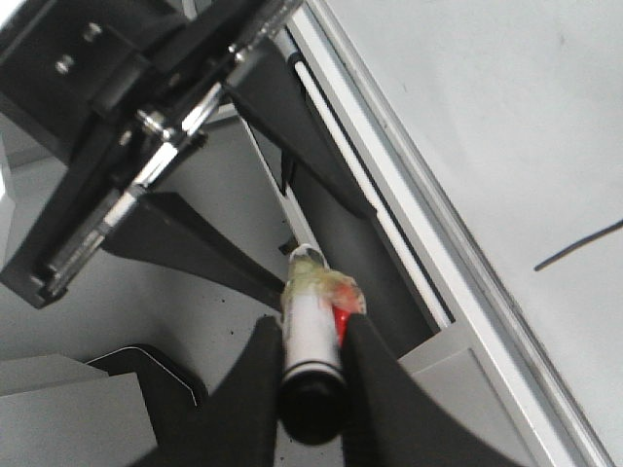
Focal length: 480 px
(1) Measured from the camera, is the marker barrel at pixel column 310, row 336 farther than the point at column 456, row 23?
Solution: No
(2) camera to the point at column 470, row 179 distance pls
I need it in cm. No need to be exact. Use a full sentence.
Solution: Seen from the camera, the point at column 470, row 179 lies at a depth of 28 cm.
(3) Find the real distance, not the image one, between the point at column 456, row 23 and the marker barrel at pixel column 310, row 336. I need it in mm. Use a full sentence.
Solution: As the crow flies, the point at column 456, row 23 to the marker barrel at pixel column 310, row 336 is 204 mm.
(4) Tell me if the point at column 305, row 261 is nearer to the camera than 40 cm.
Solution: Yes
